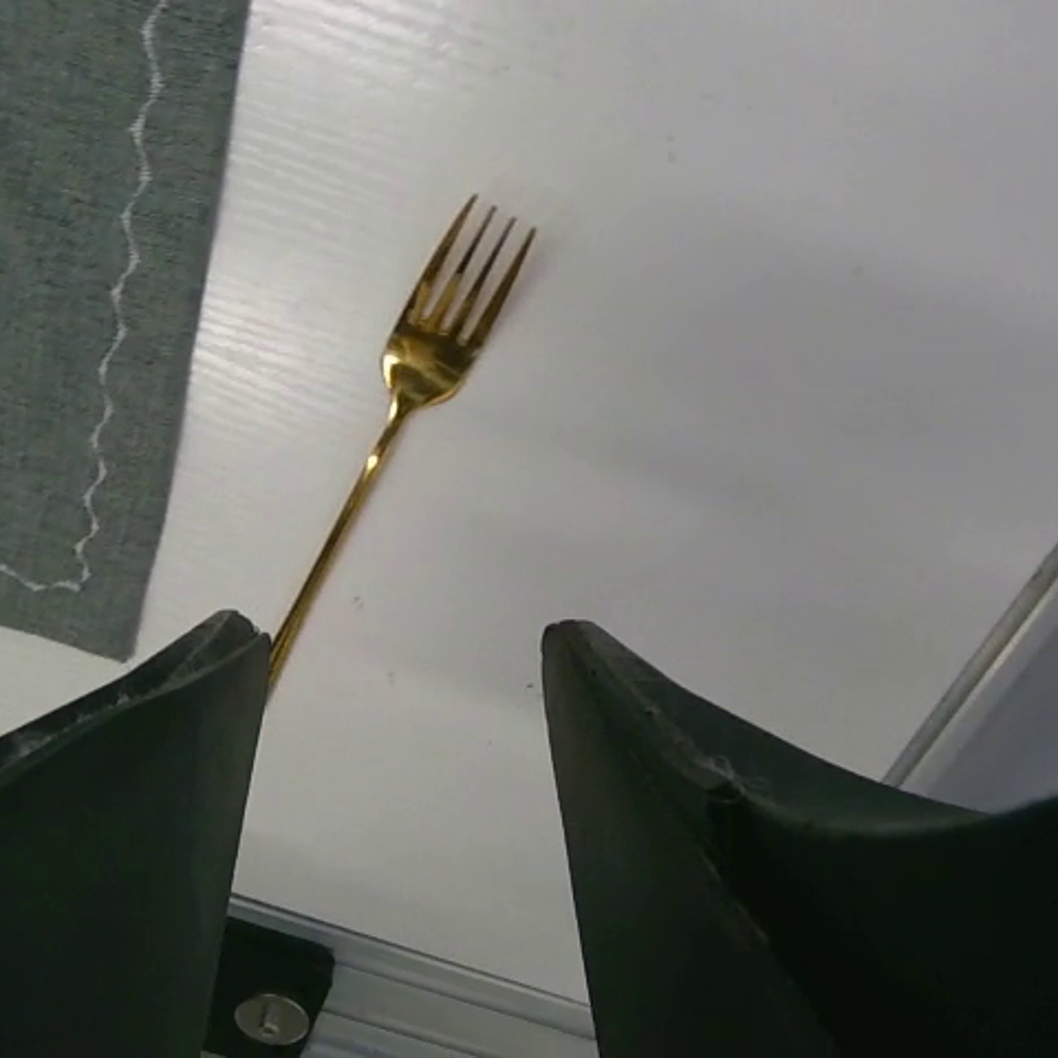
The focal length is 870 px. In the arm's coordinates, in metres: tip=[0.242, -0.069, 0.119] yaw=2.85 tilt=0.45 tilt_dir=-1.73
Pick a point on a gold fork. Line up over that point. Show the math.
Gold fork: pixel (433, 347)
Spot straight below the gripper: (432, 433)
Gap right in the picture: about 0.000 m
Gap up in the picture: about 0.025 m
Picture right, in the arm's axes = (cos(yaw), sin(yaw)) = (cos(2.85), sin(2.85)) = (-0.958, 0.287)
Picture up, in the arm's axes = (-sin(yaw), cos(yaw)) = (-0.287, -0.958)
Move = gap right * picture right + gap up * picture up = 0.000 * (-0.958, 0.287) + 0.025 * (-0.287, -0.958) = (-0.007, -0.024) m
Goal = tip + move = (0.242, -0.069) + (-0.007, -0.024) = (0.235, -0.093) m
Length of the move = sqrt((-0.007)^2 + (-0.024)^2) = 0.025 m
Lined up already (within 0.02 m)? 0.025 >= 0.02, so no
